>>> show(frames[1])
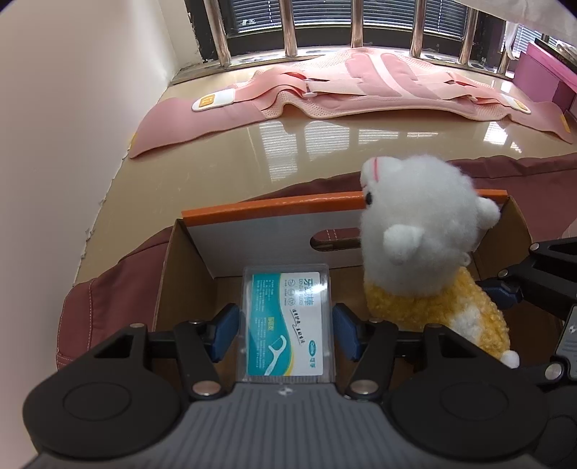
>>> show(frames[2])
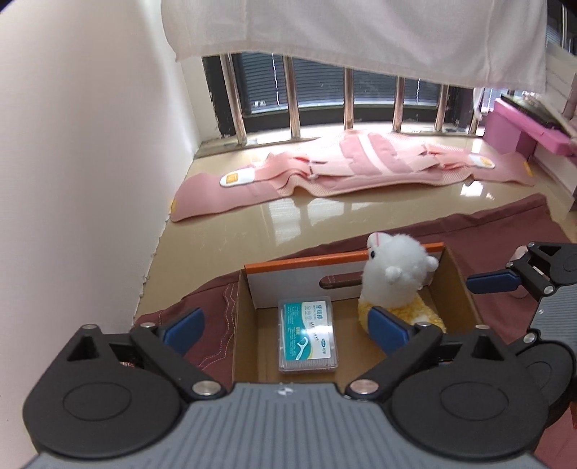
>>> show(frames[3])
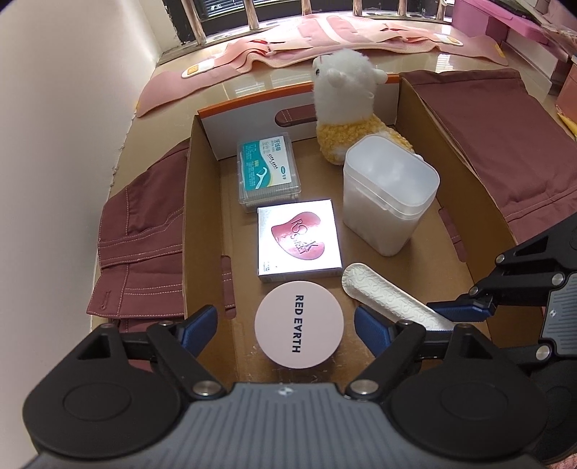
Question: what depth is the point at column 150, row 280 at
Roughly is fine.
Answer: ~240 mm

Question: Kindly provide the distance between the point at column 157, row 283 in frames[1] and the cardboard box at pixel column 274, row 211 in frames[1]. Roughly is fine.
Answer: ~119 mm

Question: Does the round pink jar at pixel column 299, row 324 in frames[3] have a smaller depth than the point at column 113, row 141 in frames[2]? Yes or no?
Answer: yes

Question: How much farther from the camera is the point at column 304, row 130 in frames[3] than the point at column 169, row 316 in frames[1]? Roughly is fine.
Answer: 151 mm

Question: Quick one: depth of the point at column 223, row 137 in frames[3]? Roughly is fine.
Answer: ~273 mm

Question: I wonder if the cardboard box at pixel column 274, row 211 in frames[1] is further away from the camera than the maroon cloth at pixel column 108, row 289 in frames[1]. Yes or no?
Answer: no

